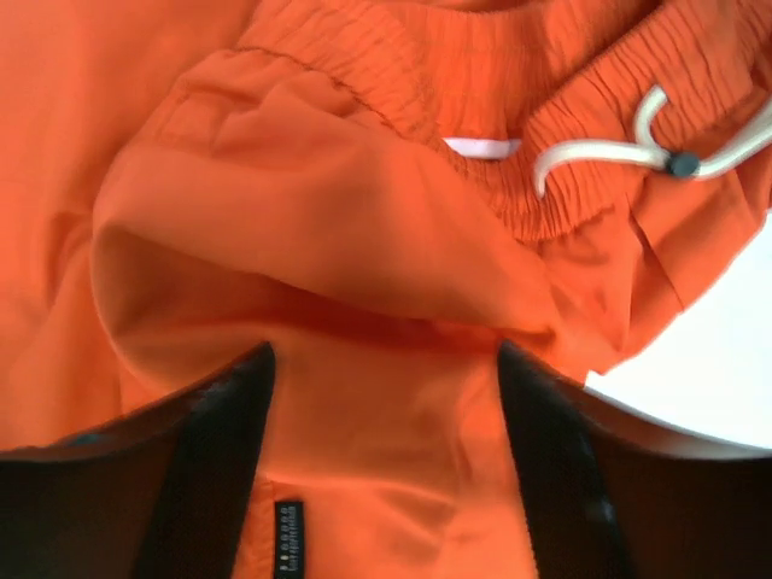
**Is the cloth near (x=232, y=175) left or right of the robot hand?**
Left, I think.

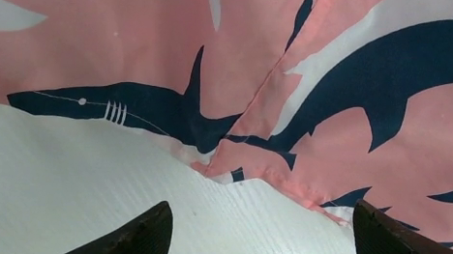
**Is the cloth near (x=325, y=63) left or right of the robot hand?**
Right, I think.

